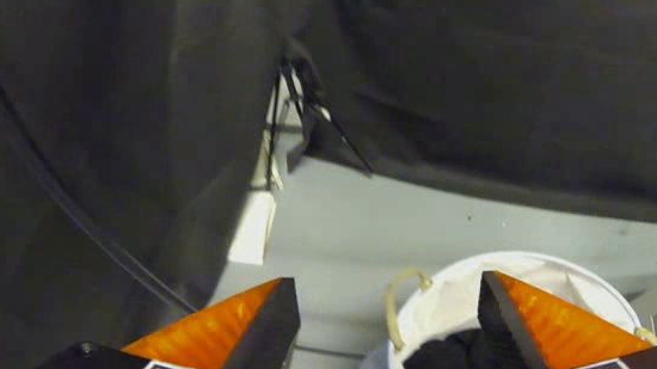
Could you estimate how far the light grey floor at [388, 244] is from the camera?
Answer:
about 1.221 m
Is pixel [468, 84] more remote from the camera than pixel [368, 178]?
Answer:
no
How far is pixel [355, 200] from me, looking through this camera?
Answer:
about 1.311 m
camera to pixel [392, 266] distance pls
Answer:
about 1.172 m
Looking at this photo, what's the depth of pixel [326, 311]?
Answer:
about 1.072 m
i need the depth for pixel [564, 125]
Answer:
about 0.937 m
What's the spatial distance between the light grey floor at [388, 244] and pixel [392, 266]?
Answer:
about 0.090 m
